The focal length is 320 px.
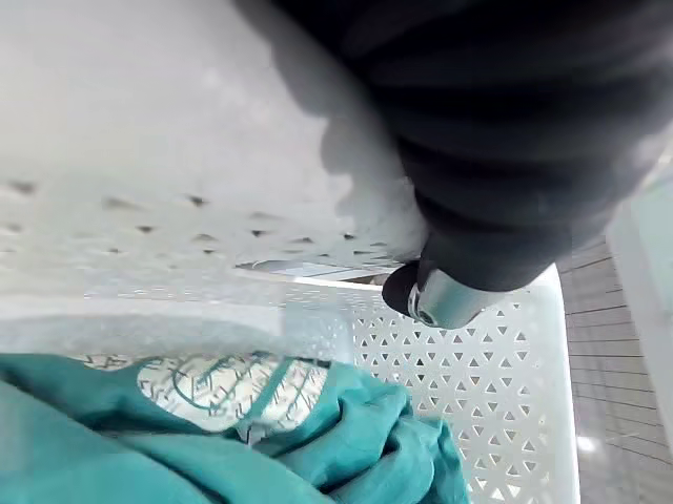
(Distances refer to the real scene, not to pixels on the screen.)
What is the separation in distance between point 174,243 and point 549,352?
0.625 ft

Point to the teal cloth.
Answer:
[211,440]

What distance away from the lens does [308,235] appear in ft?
0.262

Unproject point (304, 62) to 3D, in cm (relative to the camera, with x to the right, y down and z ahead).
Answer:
(-0.6, -2.8, 4.5)

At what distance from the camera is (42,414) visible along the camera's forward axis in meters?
0.085

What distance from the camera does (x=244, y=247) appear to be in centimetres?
8.6

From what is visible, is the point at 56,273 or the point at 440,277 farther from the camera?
the point at 56,273

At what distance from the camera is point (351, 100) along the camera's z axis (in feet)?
0.168

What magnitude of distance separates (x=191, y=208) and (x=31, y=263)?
6.7cm

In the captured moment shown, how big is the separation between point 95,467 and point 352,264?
3.45 inches

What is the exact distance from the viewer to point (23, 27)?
0.033 meters

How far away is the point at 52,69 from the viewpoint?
0.037 meters

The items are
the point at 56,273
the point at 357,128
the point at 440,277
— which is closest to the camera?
the point at 357,128

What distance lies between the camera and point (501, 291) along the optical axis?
8.0 cm

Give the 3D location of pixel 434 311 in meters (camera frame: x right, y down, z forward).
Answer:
(0.027, 0.015, 0.096)

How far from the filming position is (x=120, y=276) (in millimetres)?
117

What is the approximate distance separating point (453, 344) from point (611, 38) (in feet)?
0.618

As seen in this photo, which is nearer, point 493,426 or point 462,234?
point 462,234
